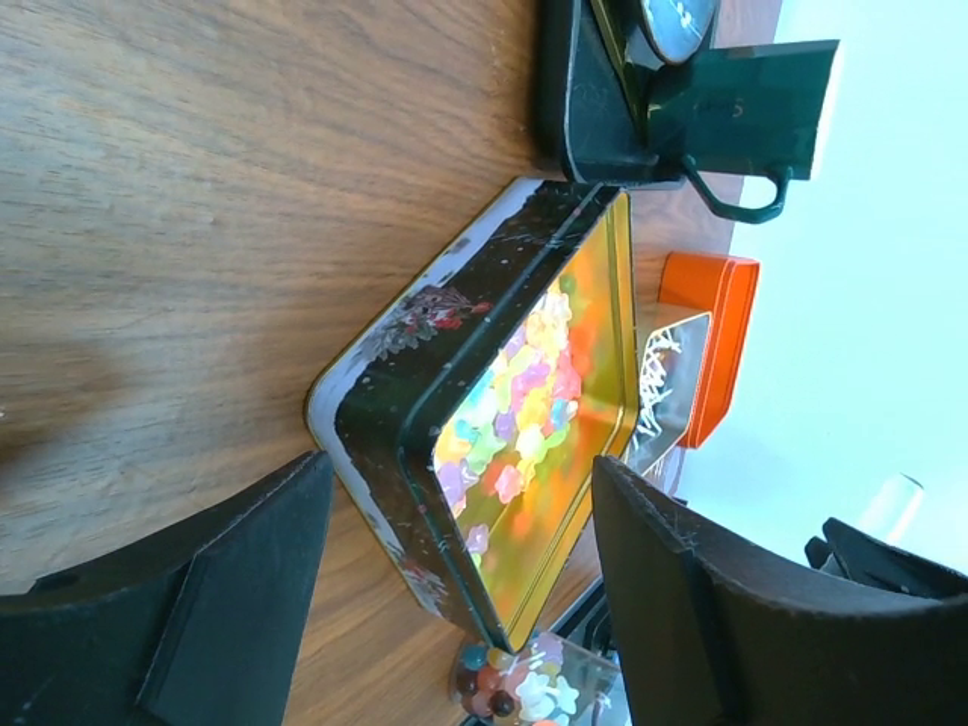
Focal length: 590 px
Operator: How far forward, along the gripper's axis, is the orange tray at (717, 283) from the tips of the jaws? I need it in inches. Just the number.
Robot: 12.6
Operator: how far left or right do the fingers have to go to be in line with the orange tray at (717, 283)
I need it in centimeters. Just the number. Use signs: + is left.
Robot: -20.8
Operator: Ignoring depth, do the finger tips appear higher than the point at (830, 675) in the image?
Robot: yes
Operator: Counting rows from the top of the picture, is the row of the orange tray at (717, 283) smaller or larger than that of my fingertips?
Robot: smaller
